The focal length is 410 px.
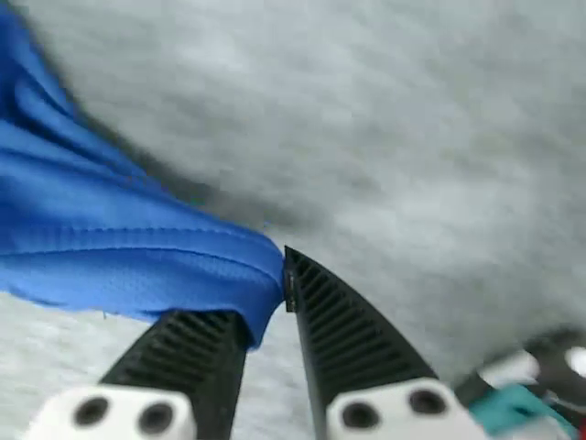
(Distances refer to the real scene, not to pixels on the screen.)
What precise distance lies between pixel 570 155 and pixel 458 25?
0.177ft

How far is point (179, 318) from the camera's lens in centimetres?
10.1

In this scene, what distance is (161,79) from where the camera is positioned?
0.13 meters

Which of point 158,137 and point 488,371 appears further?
point 488,371

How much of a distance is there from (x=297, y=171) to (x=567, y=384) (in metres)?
0.14

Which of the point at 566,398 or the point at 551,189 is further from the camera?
the point at 566,398

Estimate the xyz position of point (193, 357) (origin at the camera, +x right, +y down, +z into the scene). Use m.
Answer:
(-0.021, 0.031, 0.091)

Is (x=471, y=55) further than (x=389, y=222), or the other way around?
(x=389, y=222)

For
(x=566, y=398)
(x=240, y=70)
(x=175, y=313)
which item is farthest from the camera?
(x=566, y=398)

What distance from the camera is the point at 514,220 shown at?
0.14 meters

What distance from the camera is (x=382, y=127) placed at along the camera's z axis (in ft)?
0.42

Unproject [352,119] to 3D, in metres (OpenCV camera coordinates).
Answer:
(0.020, -0.029, 0.127)

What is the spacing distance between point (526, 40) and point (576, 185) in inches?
1.96

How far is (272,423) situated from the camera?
21.5cm

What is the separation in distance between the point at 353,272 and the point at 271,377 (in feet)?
0.24

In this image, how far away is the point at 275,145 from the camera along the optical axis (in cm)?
13.4

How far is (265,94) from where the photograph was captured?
0.13m

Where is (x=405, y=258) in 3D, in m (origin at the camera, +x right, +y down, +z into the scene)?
(0.042, 0.016, 0.151)

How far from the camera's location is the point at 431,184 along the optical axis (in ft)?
0.44

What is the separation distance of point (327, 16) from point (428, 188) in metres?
0.06

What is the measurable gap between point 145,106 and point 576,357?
0.588 feet

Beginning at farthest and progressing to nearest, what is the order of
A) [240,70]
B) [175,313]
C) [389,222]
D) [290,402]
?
[290,402]
[389,222]
[240,70]
[175,313]

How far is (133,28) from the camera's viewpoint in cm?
12.0
